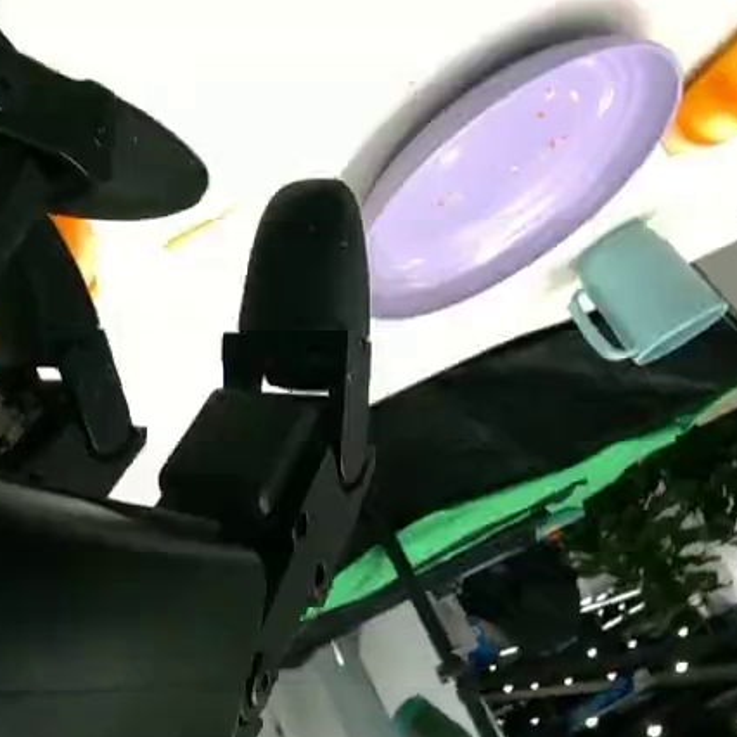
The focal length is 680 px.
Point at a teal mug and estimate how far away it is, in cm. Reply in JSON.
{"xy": [656, 303], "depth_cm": 51.7}
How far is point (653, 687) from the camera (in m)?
4.593
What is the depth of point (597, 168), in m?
0.394
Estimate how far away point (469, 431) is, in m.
1.018
